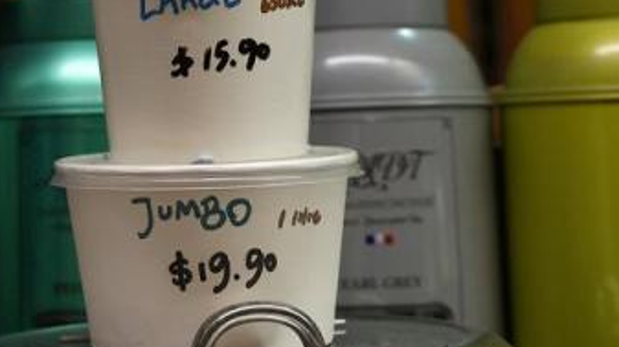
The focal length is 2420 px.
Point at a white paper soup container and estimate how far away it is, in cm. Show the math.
Location: (204, 246)
Opposite edges: (79, 261), (340, 232)
Size in pixels = √((340 - 79)² + (261 - 232)²) = 263 px
Actual size ≈ 13.3 cm
Depth = focal length · actual size / size in pixels = 2420 · 13.3 / 263 = 122.4 cm
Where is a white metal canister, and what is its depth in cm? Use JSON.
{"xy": [406, 149], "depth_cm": 142.1}
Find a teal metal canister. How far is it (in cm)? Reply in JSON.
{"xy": [21, 160], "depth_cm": 142.9}
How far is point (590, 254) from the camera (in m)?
1.422
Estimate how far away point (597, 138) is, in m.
1.423
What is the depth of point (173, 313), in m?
1.231
